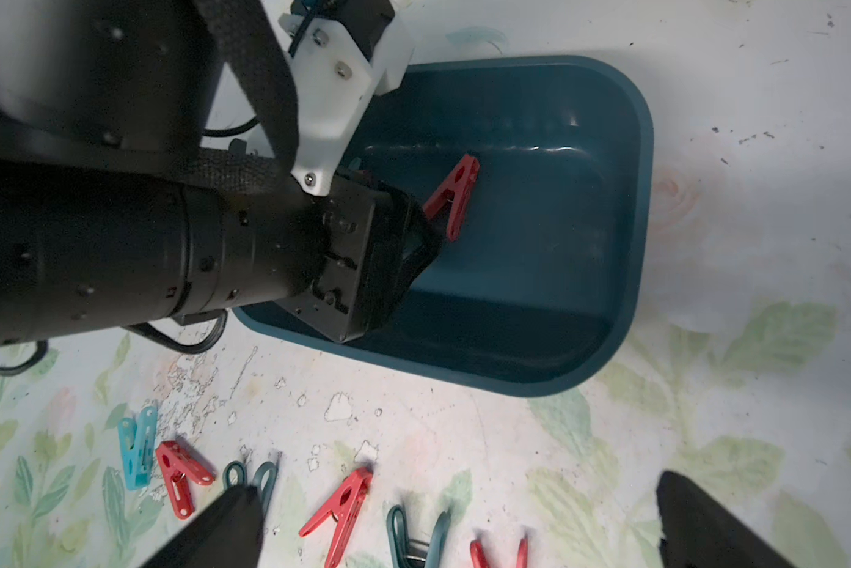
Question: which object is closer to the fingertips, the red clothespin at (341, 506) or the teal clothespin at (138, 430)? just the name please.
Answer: red clothespin

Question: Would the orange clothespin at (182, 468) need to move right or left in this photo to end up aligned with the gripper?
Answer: right

